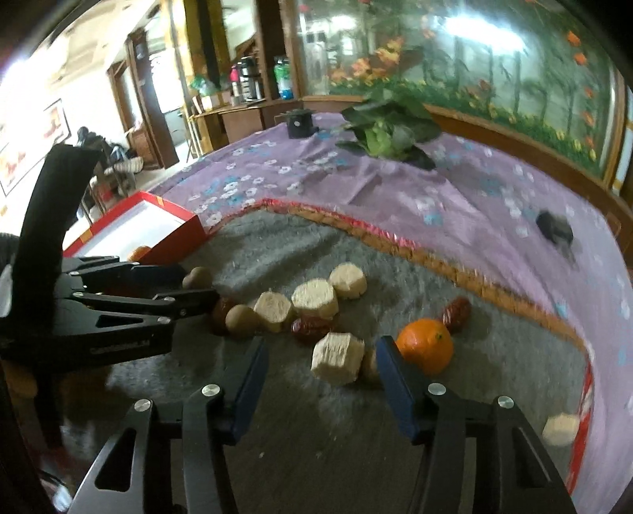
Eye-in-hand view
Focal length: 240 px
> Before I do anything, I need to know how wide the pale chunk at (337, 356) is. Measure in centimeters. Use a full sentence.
The pale chunk at (337, 356) is approximately 2.7 centimeters in width.
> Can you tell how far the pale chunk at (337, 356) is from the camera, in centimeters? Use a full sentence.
The depth of the pale chunk at (337, 356) is 12.1 centimeters.
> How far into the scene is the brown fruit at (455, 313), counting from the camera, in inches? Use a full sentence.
The distance from the camera to the brown fruit at (455, 313) is 5.5 inches.
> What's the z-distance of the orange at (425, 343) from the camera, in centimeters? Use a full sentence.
From the lens, the orange at (425, 343) is about 11.5 centimeters away.
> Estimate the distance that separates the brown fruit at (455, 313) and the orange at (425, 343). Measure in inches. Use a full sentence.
The distance of the brown fruit at (455, 313) from the orange at (425, 343) is about 1.7 inches.
